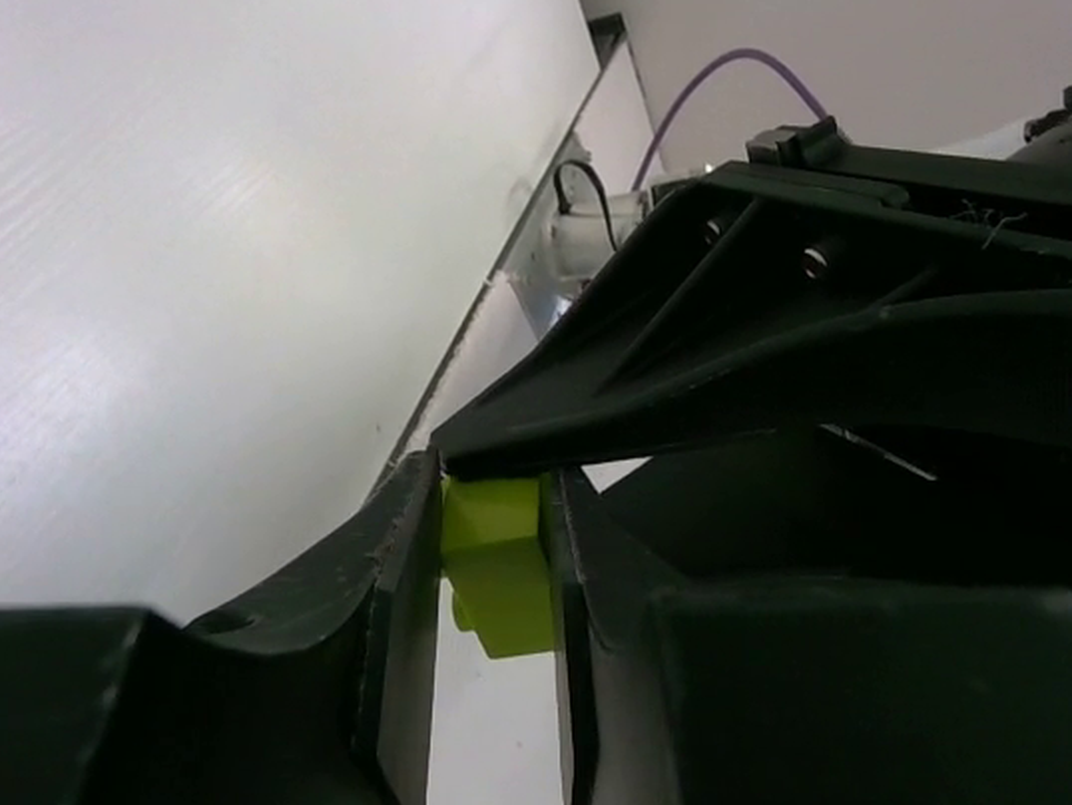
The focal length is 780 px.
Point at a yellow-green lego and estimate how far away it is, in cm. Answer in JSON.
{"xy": [493, 556], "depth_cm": 13.7}
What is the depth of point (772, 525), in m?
0.150
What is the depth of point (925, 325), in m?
0.100
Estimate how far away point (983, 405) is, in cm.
10.1
